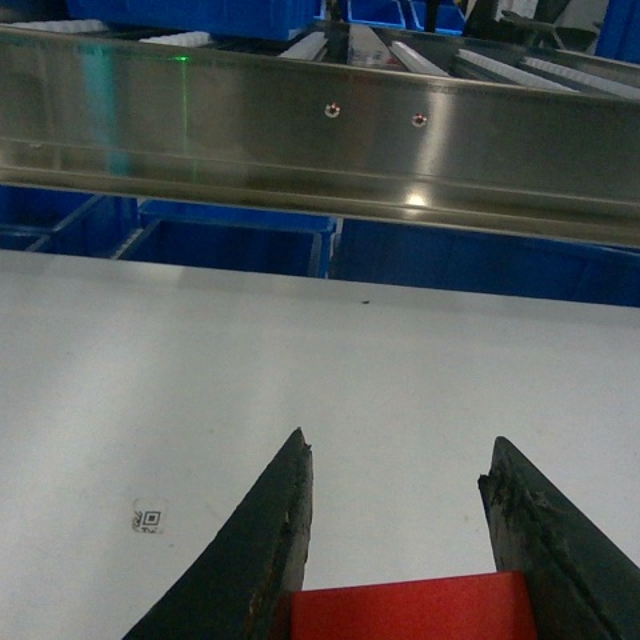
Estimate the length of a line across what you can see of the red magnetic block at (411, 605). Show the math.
Actual size ≈ 3.5 cm
Endpoints: (292, 605), (530, 605)
Size in pixels = 530 - 292 = 238 px
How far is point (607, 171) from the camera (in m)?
0.38
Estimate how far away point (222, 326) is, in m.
0.41
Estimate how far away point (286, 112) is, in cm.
34.7
